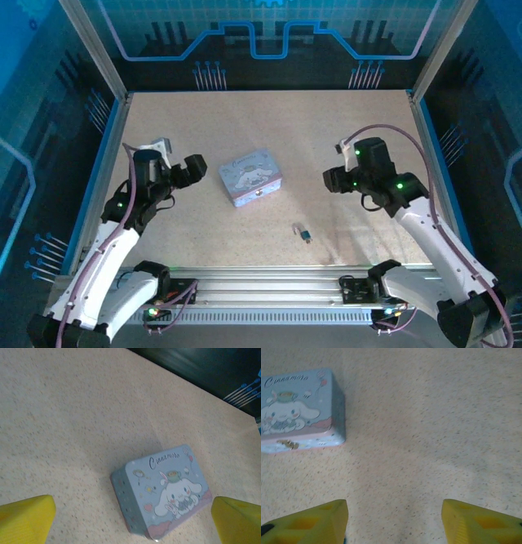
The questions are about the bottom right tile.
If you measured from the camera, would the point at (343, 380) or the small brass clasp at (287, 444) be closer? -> small brass clasp at (287, 444)
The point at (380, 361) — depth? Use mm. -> 378
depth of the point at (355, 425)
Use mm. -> 334
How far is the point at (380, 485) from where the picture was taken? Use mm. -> 295
